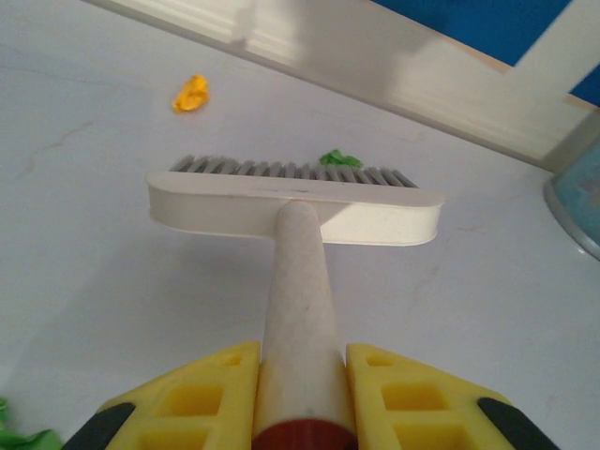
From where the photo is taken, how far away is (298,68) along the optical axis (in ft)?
1.927

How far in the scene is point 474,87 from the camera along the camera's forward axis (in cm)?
62.0

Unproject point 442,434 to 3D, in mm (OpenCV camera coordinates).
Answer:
(24, 35, 61)

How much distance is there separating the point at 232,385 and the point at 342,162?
1.187 feet

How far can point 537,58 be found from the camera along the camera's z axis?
0.584 m

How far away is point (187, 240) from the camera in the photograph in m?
0.317

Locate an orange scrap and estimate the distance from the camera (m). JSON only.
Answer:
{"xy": [191, 95], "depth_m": 0.414}

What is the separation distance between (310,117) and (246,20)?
0.178 metres

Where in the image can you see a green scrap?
(339, 158)

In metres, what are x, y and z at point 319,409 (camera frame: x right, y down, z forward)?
(0.004, 0.036, 0.071)

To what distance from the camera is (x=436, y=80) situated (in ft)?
1.997

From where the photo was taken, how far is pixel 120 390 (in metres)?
0.232

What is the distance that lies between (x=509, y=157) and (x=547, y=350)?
402 millimetres

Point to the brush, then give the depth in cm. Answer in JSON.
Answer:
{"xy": [295, 211], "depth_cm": 16.4}

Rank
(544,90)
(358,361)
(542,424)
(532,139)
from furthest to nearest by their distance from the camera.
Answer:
(532,139)
(544,90)
(542,424)
(358,361)

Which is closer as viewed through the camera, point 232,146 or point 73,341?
point 73,341

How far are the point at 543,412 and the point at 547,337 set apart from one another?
0.099 m

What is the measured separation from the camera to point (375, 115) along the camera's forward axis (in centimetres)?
58.3

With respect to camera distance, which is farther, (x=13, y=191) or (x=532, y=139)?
(x=532, y=139)

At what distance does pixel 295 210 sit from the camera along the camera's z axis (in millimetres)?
164
